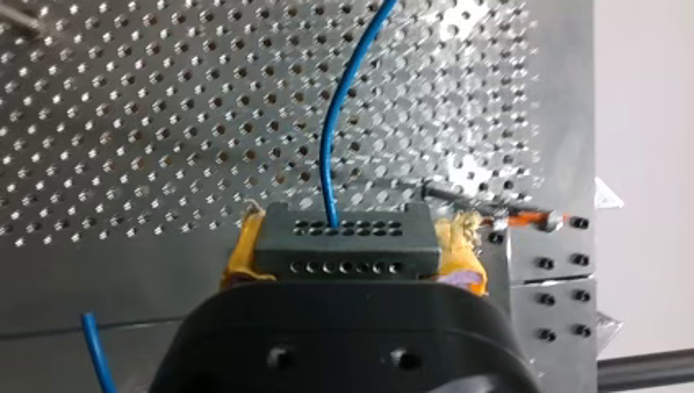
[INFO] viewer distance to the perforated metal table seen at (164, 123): 36 cm
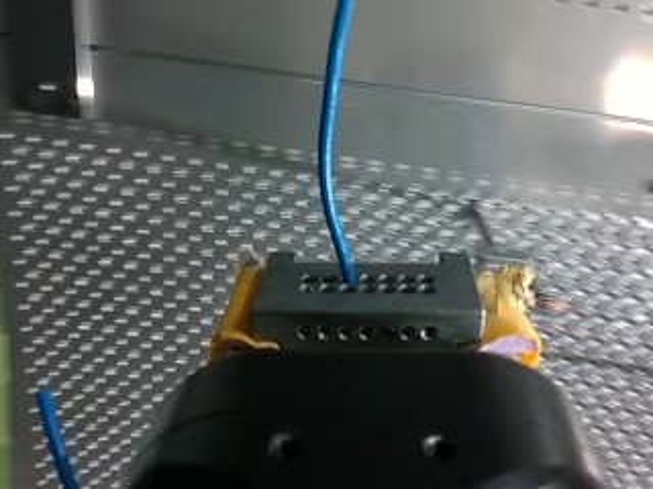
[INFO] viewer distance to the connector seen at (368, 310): 11 cm
